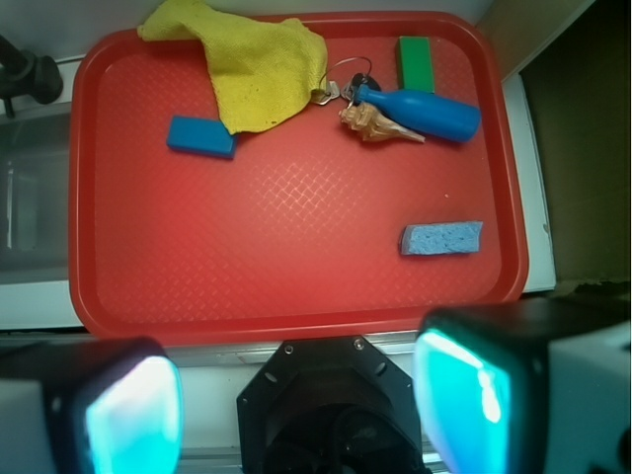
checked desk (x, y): no checked desk in view
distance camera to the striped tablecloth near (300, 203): can't see any striped tablecloth
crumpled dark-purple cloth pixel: crumpled dark-purple cloth not found
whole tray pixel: (295, 306)
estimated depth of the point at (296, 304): 29.2 cm
